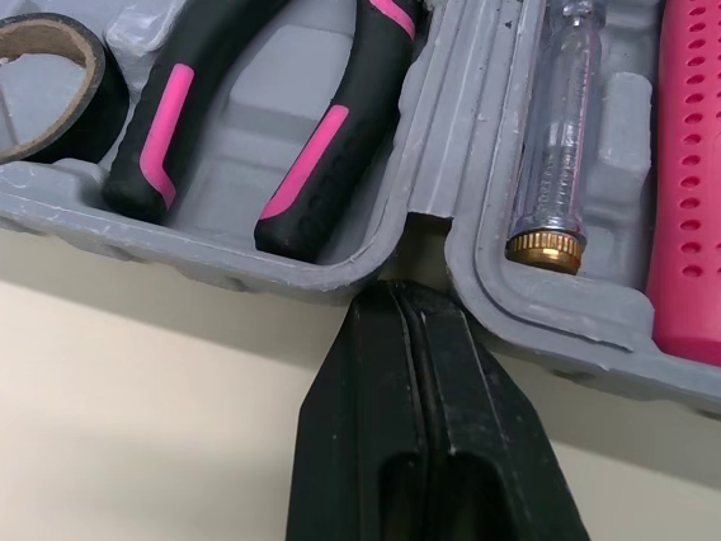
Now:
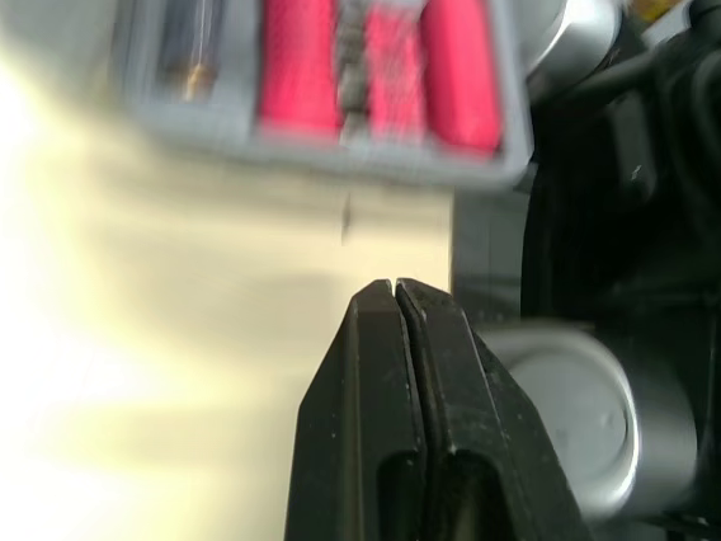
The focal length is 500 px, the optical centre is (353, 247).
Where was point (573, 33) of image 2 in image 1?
out of view
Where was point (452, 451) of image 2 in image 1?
on the gripper
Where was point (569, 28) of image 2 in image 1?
out of view
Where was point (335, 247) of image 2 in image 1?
out of view
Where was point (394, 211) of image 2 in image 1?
out of view
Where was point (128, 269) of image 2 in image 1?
out of view
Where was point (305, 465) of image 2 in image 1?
on the gripper
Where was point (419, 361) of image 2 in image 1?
on the gripper
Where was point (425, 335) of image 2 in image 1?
on the gripper
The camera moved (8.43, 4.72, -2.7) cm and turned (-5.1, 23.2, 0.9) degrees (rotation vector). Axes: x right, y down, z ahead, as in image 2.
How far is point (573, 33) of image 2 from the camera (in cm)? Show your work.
Same point in image 1: out of view, so can't triangulate
Depth ≈ 28.4 cm
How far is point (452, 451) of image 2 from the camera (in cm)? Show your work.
Same point in image 1: it moves with the camera, so can't triangulate
Depth ≈ 5.5 cm
